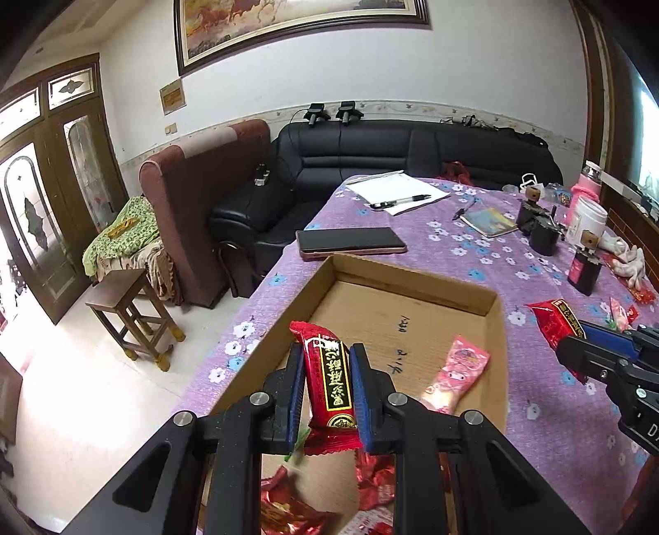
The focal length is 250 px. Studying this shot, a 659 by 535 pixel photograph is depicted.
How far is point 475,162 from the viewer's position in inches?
44.24

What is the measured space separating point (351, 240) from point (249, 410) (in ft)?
1.051

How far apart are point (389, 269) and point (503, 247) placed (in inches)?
9.88

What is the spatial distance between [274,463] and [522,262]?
1.416ft

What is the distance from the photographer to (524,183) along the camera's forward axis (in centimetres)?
102.0

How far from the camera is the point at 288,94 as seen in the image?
1.361 meters

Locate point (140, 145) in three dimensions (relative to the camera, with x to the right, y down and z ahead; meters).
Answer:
(-1.958, -1.468, 1.837)

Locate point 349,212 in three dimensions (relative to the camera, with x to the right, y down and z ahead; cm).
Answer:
(4.6, -13.4, 46.8)

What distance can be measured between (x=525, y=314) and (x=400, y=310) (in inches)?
6.69

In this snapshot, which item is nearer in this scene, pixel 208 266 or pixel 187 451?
pixel 187 451

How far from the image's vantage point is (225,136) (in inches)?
45.44

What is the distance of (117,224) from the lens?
1668 millimetres

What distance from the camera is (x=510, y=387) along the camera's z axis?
18.1 centimetres

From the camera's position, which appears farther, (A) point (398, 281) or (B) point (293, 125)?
(B) point (293, 125)

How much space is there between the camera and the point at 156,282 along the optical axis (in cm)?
128.7

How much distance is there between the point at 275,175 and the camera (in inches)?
57.20

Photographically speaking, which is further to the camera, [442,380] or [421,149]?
[421,149]

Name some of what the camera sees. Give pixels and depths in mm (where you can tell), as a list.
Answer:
- shallow cardboard tray (416, 284): 272 mm
- stool (132, 313)
- pink packet (461, 368): 190 mm
- red snack packet (329, 395): 102 mm
